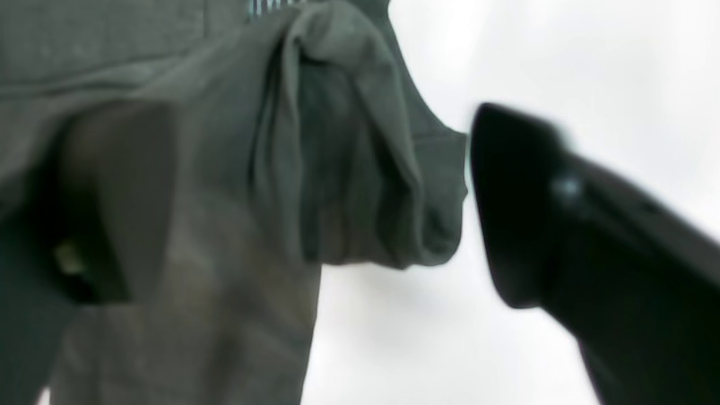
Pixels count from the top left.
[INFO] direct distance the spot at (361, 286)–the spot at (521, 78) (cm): 10.7
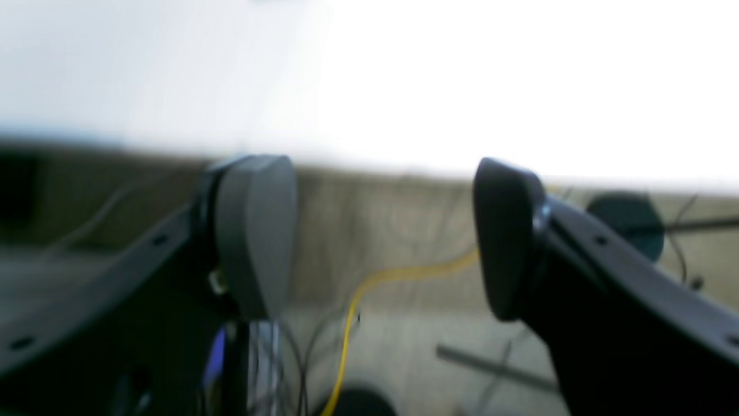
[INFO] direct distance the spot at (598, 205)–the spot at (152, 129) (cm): 105.7
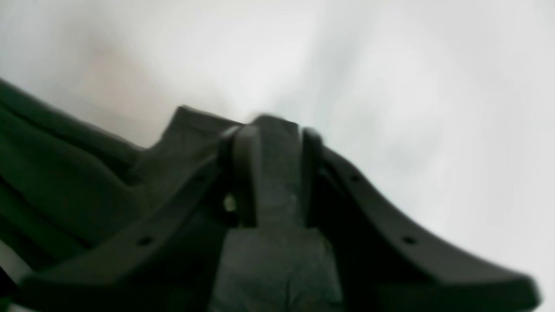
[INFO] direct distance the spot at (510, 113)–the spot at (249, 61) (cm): 25.9
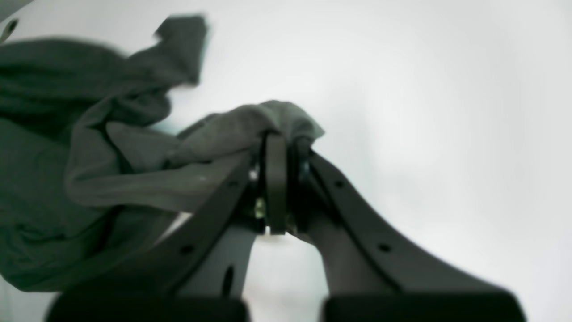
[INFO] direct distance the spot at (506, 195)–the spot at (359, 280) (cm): 27.9
